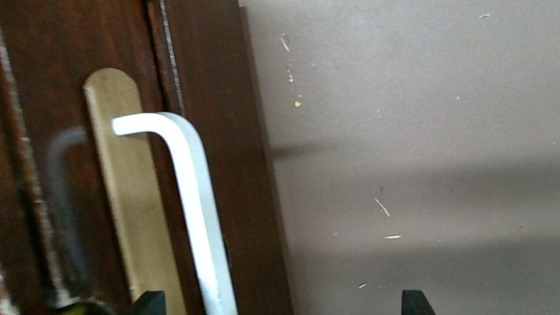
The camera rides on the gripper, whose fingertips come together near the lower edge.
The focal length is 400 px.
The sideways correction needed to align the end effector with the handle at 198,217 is 1.4 inches to the left.
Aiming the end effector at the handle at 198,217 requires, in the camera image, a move up.
